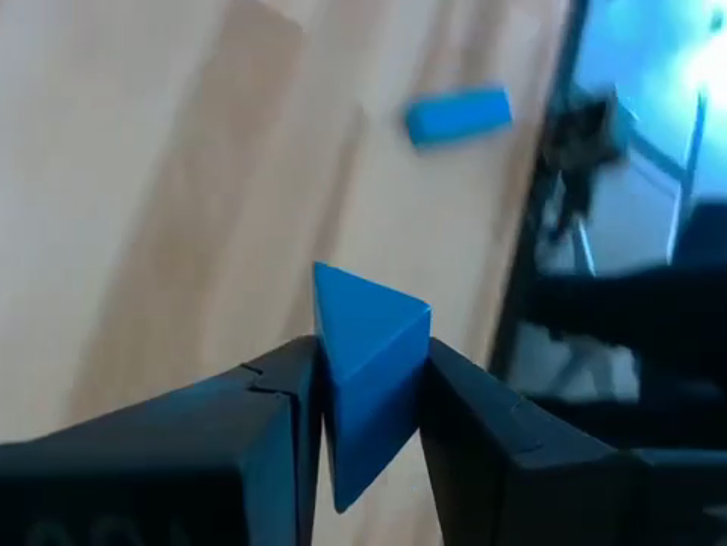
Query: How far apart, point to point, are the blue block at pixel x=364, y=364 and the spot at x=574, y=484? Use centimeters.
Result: around 4.2 cm
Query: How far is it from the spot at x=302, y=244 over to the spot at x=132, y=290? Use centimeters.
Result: around 9.2 cm
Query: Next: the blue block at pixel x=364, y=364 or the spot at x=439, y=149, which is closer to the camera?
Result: the blue block at pixel x=364, y=364
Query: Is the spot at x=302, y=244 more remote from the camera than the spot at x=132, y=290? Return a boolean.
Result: true
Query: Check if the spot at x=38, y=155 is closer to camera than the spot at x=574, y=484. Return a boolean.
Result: false
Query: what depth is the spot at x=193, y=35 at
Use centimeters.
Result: around 24.8 cm
